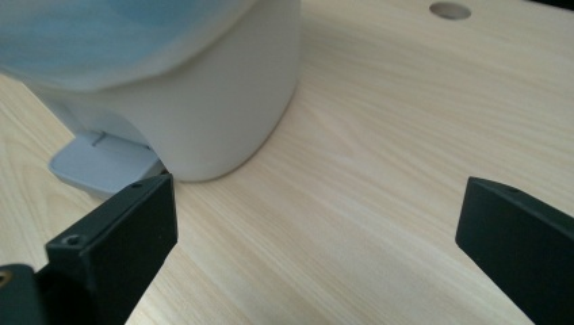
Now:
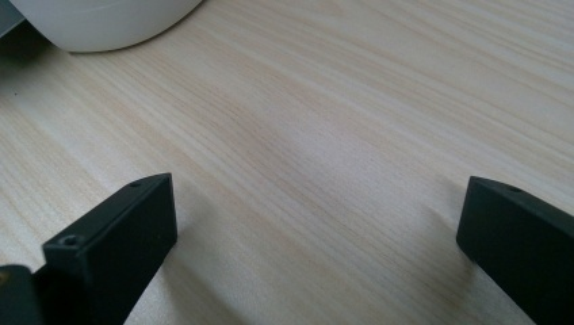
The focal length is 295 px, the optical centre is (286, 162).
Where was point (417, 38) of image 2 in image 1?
[402, 175]
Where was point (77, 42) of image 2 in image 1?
[190, 179]
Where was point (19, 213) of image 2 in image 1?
[158, 290]
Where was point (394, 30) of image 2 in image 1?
[387, 168]
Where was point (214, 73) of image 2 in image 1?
[271, 198]
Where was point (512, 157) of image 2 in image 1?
[463, 264]
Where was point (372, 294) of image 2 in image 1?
out of view
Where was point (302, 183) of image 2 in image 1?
[328, 277]
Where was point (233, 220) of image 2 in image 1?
[286, 300]
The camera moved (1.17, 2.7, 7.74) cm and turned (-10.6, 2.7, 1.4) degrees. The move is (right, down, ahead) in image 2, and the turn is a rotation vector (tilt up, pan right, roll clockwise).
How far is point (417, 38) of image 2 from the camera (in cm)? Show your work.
Match in image 1: (402, 175)
Lens distortion: small
With the camera's turn undone = (402, 175) rotated by (10.6, -2.7, -1.4) degrees = (387, 118)
Shift in y = 118 − 38 = 80 px
Pixels from centre = 118 − 162 = -44 px
Depth = (focal length × move down − pixels from centre × move ahead) ÷ shift = (295 × 2.7 − (-44) × 7.74) ÷ 80 = (796.5 − (-340.56)) ÷ 80 = 1137.06 ÷ 80 = 14.2 cm
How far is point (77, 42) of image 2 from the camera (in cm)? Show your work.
Match in image 1: (190, 179)
Lens distortion: small
With the camera's turn undone = (190, 179) rotated by (10.6, -2.7, -1.4) degrees = (174, 127)
Shift in x = 174 − 77 = 97 px
Pixels from centre = 174 − 286 = -112 px
Depth = (focal length × move right − pixels from centre × move ahead) ÷ shift = (295 × 1.17 − (-112) × 7.74) ÷ 97 = (345.15 − (-866.88)) ÷ 97 = 1212.03 ÷ 97 = 12.5 cm
